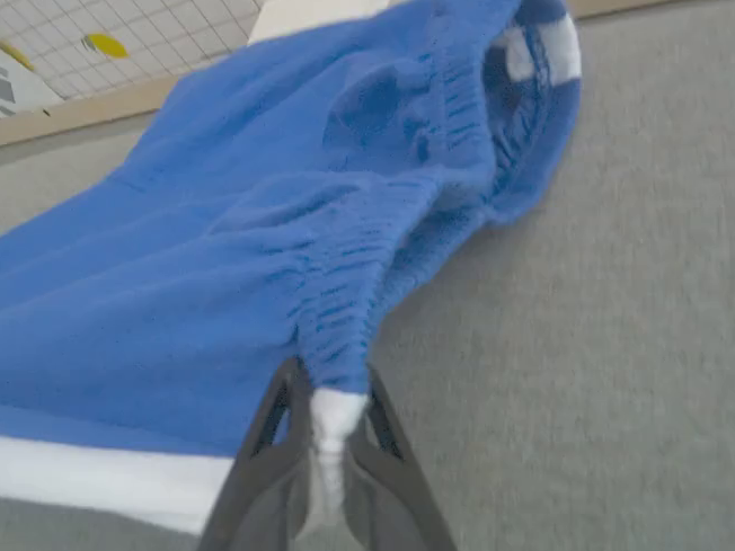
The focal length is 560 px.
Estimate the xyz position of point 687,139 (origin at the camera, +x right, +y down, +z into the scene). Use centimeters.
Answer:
(10.6, -4.5, 20.2)

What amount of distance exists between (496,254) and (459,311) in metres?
0.025

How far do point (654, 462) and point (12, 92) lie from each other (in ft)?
4.560

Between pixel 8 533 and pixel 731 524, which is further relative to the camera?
pixel 8 533

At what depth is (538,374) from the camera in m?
0.175

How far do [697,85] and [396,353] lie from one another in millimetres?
142

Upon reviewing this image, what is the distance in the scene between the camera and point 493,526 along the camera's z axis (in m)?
0.157

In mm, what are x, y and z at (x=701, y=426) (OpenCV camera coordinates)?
(87, 40, 152)

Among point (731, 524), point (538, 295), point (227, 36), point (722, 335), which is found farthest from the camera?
point (227, 36)

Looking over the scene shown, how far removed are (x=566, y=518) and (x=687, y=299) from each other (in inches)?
2.86

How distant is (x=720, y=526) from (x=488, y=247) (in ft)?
0.351

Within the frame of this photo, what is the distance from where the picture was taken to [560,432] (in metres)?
0.164

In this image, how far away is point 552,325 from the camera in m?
0.182

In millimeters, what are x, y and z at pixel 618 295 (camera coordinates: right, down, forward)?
(76, 7, 179)

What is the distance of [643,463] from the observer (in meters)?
0.152

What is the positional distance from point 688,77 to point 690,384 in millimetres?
120

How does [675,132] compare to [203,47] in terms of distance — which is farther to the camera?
[203,47]

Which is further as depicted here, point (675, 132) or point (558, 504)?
point (675, 132)

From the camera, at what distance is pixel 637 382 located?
164 millimetres

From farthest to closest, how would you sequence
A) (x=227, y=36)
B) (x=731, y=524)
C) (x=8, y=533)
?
1. (x=227, y=36)
2. (x=8, y=533)
3. (x=731, y=524)

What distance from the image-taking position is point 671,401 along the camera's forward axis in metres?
0.158

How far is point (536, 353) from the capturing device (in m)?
0.179

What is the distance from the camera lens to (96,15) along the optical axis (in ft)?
3.007
